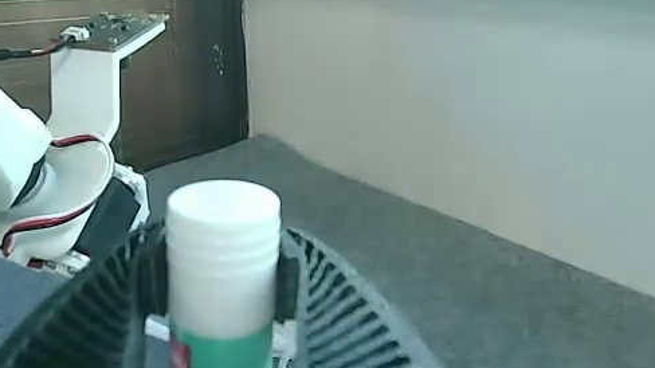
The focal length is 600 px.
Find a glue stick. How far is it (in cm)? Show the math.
Pixel: (220, 220)
Opposite edges: (169, 310), (273, 310)
Size in pixels = 273 - 169 = 104 px
True size ~ 2.0 cm
Distance = focal length * true size / size in pixels = 600 * 2.0 / 104 = 11.5 cm
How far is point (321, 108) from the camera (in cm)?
77.3
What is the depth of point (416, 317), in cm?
50.2
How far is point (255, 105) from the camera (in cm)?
87.7
